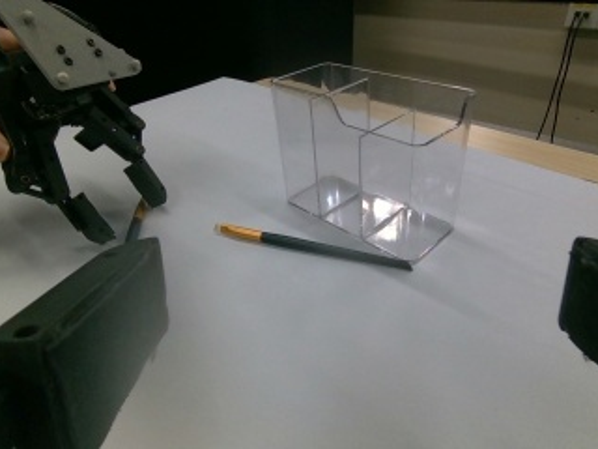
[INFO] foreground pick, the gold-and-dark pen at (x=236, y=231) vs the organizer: The organizer
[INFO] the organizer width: 13 centimetres
